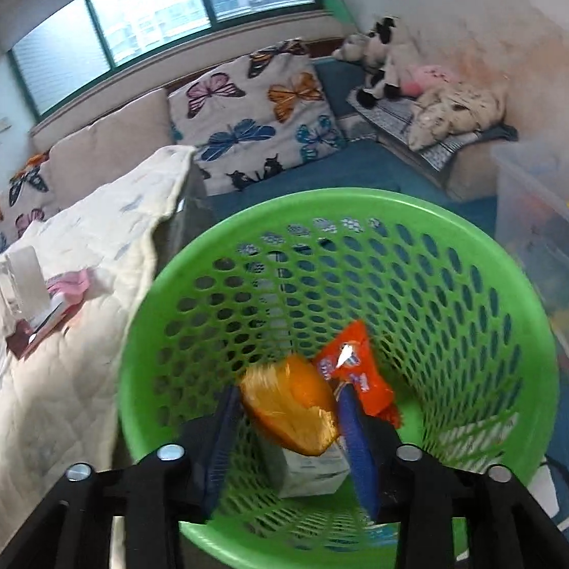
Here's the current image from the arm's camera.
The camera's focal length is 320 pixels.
Query: How wide is the orange peel where the fingers would close on it in cm?
Result: 3.4 cm
Query: Between the orange snack wrapper and the green basket, which is nearer the lens?
Result: the green basket
Query: Now determine: the orange peel or the small white carton, which is farther from the camera?
Result: the small white carton
